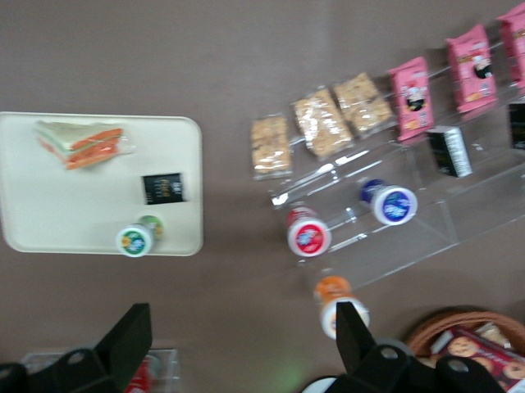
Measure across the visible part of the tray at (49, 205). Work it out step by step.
True size: about 27.0 cm
Edge pixels: (99, 254), (103, 114)
Size in the image = sqrt((103 - 99)^2 + (254 - 114)^2) = 140 px
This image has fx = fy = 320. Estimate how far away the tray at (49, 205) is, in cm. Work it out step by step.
Distance = focal length * true size / size in the image = 320 * 27.0 / 140 = 61.7 cm
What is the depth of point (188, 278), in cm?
63.8
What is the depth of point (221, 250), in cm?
62.7
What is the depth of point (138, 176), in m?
0.591
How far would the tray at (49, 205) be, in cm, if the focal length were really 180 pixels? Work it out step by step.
Distance = focal length * true size / size in the image = 180 * 27.0 / 140 = 34.7 cm
